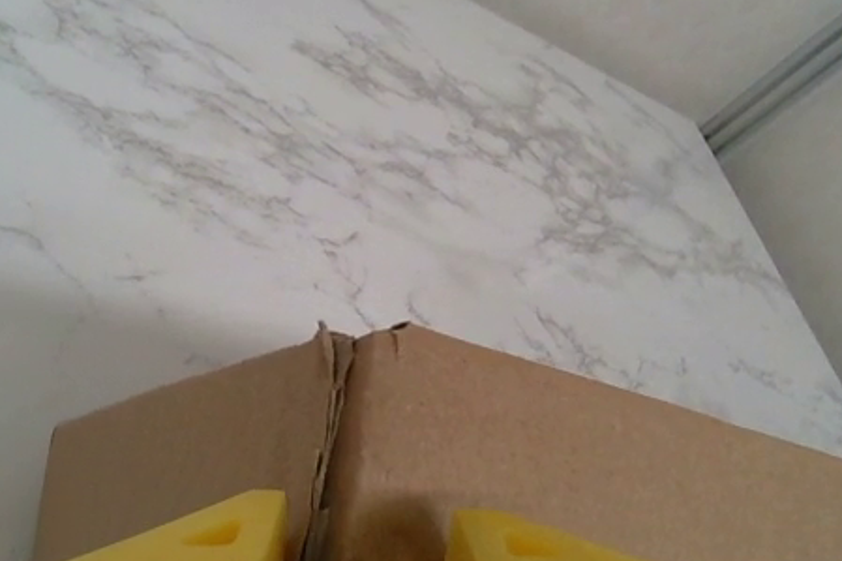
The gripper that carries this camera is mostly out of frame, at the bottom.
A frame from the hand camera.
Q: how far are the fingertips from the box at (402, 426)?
15mm.

